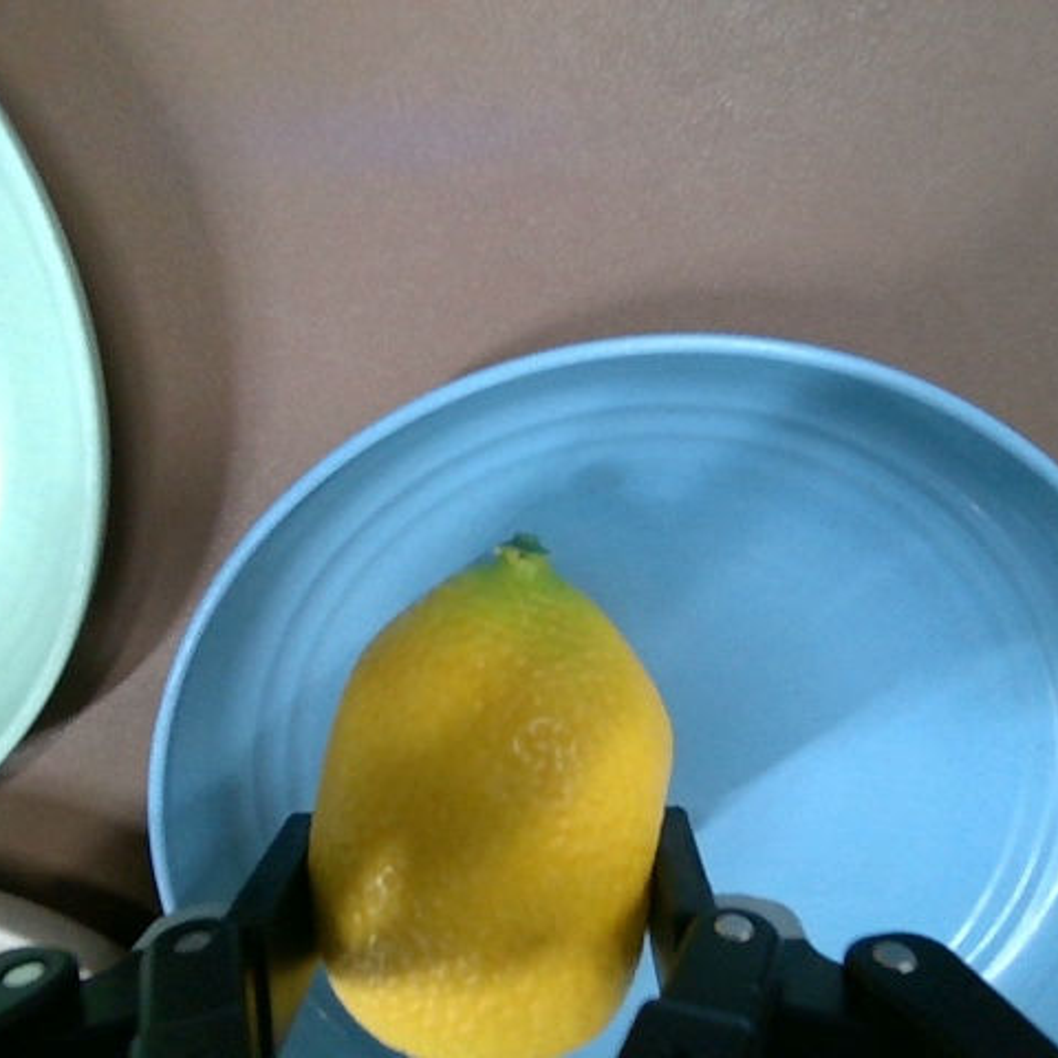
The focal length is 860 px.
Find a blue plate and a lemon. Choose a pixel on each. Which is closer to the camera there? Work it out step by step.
Blue plate: pixel (907, 644), depth ≈ 16.8 cm
Lemon: pixel (497, 770), depth ≈ 12.3 cm
Compare the depths: 12.3 < 16.8
Answer: lemon
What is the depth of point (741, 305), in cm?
15.7
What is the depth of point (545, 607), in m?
0.14
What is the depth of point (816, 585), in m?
0.17
